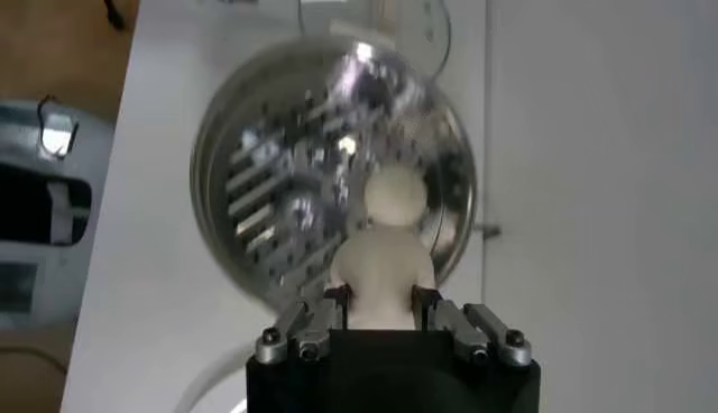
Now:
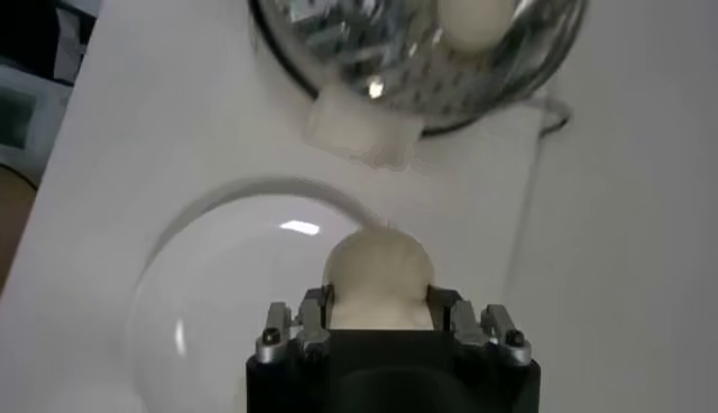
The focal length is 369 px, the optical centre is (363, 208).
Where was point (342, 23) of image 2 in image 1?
[290, 238]
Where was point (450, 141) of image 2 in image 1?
hidden
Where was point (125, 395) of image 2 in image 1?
out of view
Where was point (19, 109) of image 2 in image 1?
[23, 278]
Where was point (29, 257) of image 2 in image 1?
out of view
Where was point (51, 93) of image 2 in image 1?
[50, 257]
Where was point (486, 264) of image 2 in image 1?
hidden
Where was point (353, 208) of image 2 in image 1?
hidden
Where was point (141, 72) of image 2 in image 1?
[134, 279]
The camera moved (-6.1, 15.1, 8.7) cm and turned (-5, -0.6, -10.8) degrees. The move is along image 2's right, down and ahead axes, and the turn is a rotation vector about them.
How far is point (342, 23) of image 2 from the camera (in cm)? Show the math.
Match in image 1: (290, 238)
Lens distortion: small
With the camera's turn undone = (290, 238) rotated by (5, 0.6, 10.8) degrees = (293, 192)
Disparity in y = 192 − 23 = 169 px
Pixels from centre = 192 − 208 = -16 px
Depth = (focal length × move down − pixels from centre × move ahead) ÷ disparity = (369 × 15.1 − (-16) × 8.7) ÷ 169 = (5571.9 − (-139.2)) ÷ 169 = 5711.1 ÷ 169 = 33.8 cm
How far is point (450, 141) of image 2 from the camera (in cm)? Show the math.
Match in image 1: hidden, so can't triangulate
Depth ≈ 52.3 cm
